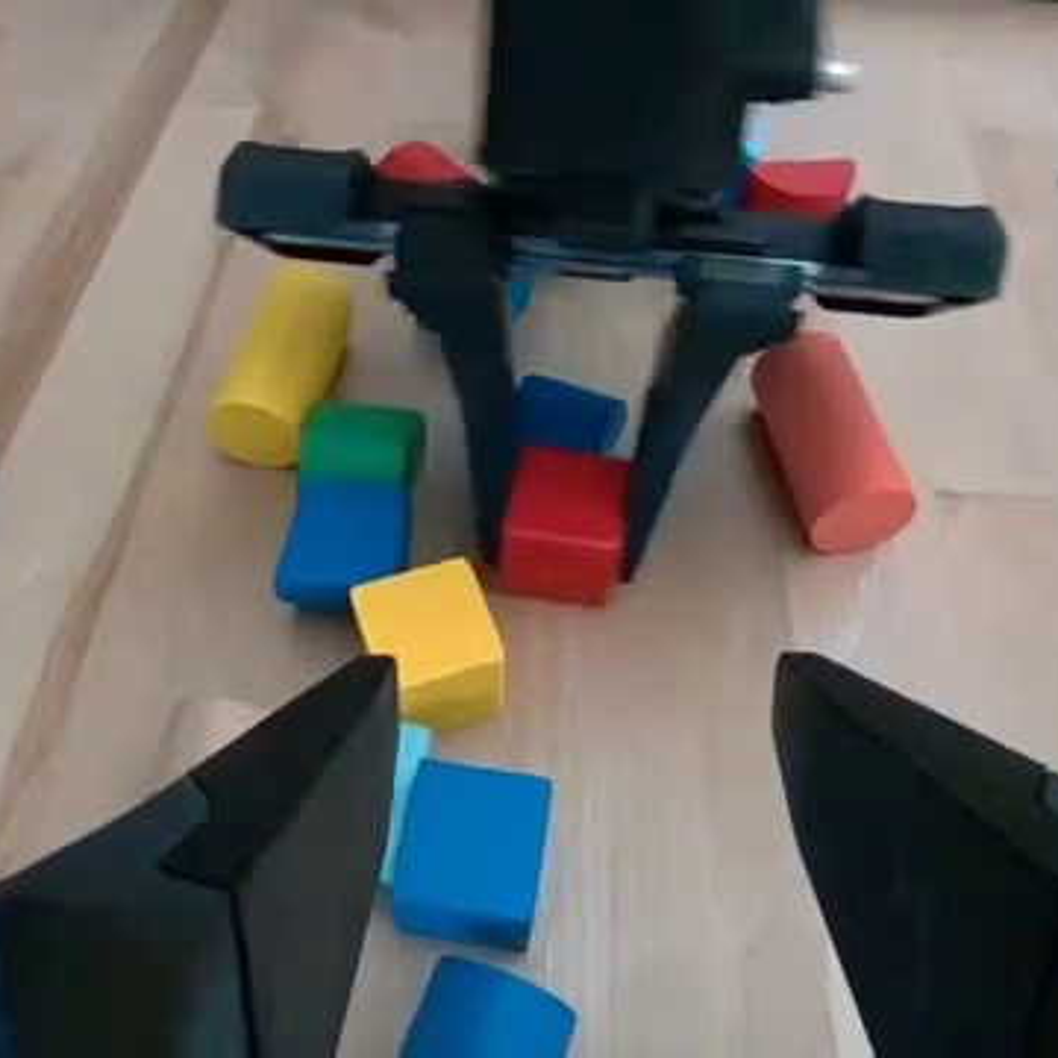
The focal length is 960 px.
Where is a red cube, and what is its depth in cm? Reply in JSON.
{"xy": [562, 530], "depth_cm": 23.8}
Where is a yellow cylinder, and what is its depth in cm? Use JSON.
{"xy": [289, 357], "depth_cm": 27.8}
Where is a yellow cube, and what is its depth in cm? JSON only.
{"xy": [424, 621], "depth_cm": 22.3}
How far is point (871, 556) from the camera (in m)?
0.27
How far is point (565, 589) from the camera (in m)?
0.25
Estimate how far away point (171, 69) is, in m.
0.42
